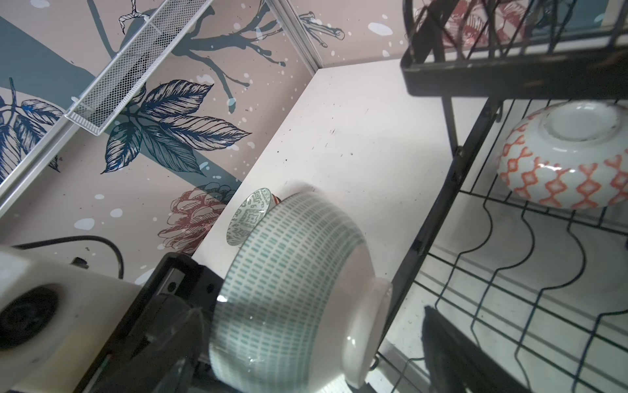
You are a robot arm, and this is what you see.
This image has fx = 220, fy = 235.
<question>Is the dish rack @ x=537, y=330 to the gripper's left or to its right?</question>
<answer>Should be right.</answer>
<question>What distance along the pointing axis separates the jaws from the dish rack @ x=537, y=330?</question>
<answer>I'd say 0.08 metres.</answer>
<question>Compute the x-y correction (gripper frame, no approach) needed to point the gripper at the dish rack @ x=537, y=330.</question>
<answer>Move the gripper 0.22 metres to the right and 0.12 metres down.</answer>
